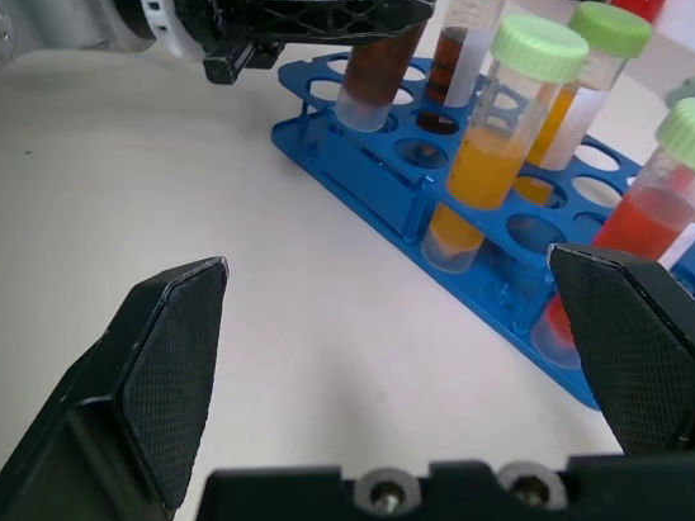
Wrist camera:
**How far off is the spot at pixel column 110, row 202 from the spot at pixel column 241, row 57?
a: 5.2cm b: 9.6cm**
b

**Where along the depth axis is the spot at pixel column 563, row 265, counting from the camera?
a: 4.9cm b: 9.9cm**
b

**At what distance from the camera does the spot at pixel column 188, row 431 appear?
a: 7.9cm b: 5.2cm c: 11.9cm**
a

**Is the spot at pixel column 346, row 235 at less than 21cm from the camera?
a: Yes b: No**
b

